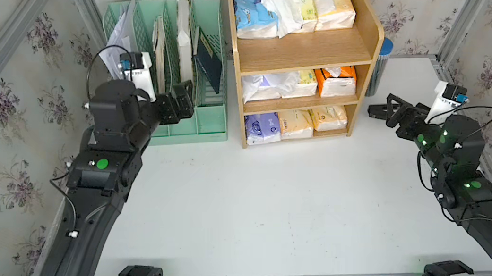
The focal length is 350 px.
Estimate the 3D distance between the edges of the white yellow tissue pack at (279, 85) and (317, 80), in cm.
10.6
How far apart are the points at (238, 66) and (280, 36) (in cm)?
14.2
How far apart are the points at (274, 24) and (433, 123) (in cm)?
40.2
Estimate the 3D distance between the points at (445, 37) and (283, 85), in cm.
72.2
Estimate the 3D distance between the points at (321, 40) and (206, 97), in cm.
45.3
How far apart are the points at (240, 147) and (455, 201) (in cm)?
57.7
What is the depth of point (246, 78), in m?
0.85
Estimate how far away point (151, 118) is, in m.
0.60
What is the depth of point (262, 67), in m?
0.77
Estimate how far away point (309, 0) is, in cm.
82.2
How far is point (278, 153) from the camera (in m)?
0.98
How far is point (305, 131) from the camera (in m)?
0.97
